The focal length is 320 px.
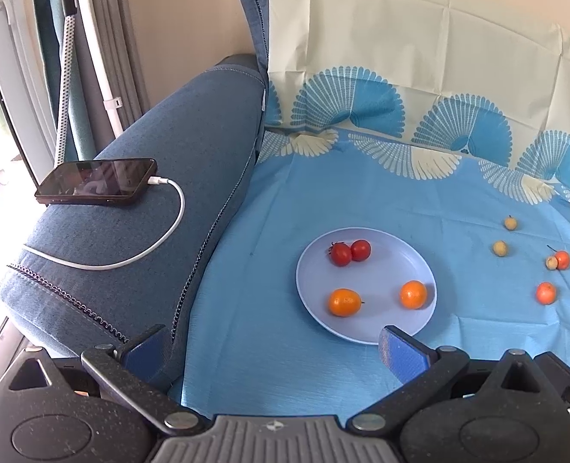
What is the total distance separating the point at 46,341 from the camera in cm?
22.3

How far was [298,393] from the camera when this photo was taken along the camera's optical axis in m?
0.323

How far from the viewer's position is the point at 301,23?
23.10 inches

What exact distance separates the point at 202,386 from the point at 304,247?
25.5 cm

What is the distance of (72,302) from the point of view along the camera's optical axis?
23.4 centimetres

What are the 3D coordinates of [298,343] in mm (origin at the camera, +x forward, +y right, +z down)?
(366, 17, 133)

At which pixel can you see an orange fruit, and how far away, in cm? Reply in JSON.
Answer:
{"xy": [546, 293], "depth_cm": 38.5}

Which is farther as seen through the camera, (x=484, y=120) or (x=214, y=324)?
(x=484, y=120)

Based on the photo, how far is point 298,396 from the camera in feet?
1.049

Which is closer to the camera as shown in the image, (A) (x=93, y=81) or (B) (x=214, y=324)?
(B) (x=214, y=324)

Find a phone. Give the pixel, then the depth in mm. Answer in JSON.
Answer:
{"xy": [95, 181], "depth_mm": 324}

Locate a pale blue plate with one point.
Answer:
(372, 329)

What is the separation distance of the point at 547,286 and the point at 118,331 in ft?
1.985

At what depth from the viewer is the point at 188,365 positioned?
306mm

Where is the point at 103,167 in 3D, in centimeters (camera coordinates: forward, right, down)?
(34.2, -22.3, -8.2)

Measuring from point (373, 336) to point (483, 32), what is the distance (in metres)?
0.684

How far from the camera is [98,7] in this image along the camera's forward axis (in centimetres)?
60.7

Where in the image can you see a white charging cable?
(148, 250)

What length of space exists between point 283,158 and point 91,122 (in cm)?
56.2

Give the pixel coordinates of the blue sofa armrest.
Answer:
[166,170]

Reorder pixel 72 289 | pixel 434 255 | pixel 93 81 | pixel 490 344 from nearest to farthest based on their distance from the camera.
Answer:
1. pixel 72 289
2. pixel 490 344
3. pixel 434 255
4. pixel 93 81

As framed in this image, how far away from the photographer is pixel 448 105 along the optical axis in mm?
618
